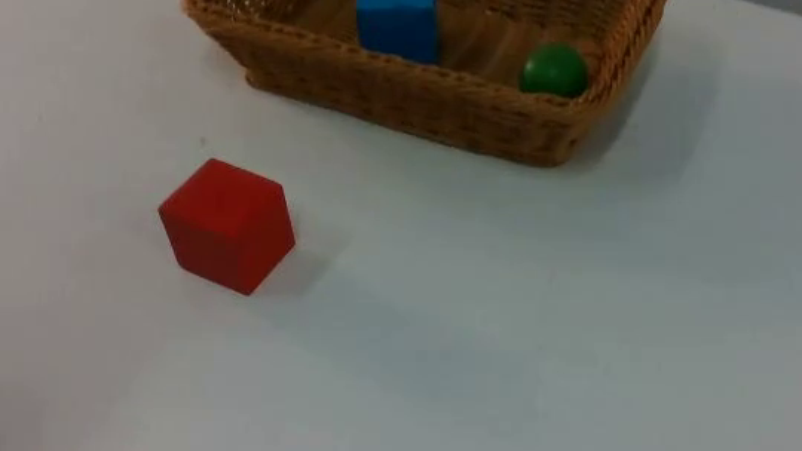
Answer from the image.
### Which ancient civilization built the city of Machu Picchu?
Machu Picchu was built by the Inca civilization.

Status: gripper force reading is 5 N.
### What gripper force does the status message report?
The status message reports a gripper force of 5 N.

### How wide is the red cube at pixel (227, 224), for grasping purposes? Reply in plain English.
The width across the red cube at pixel (227, 224) works out to 6.7 cm.

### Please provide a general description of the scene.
A red cube rests on a plain white surface. Near the top of the view is a brown woven basket, only partly visible, which contains a blue block and a green ball.

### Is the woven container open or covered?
The woven container is open at the top.

